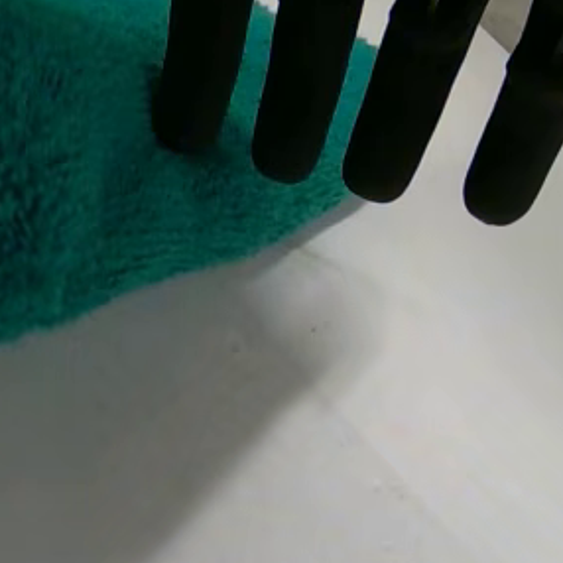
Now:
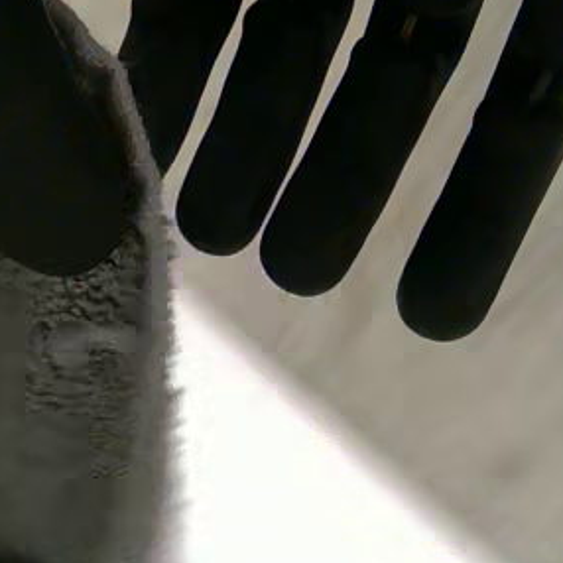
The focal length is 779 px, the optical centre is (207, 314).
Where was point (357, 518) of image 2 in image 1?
hidden
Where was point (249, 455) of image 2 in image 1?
out of view
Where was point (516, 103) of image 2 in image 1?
on the gripper
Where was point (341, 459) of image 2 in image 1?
out of view
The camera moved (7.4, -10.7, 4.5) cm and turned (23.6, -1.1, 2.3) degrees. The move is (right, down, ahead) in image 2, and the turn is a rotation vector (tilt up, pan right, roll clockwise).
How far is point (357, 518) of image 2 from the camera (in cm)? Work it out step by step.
Same point in image 1: hidden, so can't triangulate
Estimated depth ~ 52.0 cm
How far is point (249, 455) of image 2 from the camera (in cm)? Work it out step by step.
Same point in image 1: out of view, so can't triangulate
Estimated depth ~ 50.9 cm
